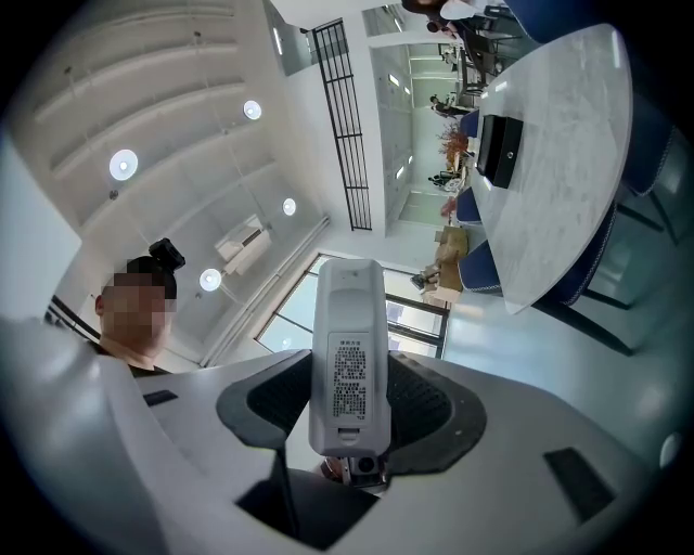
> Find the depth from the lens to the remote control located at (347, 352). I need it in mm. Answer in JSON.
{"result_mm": 86}
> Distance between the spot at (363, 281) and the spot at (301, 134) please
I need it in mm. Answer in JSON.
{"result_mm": 5456}
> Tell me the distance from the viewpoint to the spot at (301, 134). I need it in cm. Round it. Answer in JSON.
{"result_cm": 372}
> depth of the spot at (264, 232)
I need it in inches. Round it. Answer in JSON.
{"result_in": 170}
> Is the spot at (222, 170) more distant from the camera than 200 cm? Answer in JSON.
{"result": true}
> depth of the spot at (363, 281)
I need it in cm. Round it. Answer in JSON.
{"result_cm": 10}
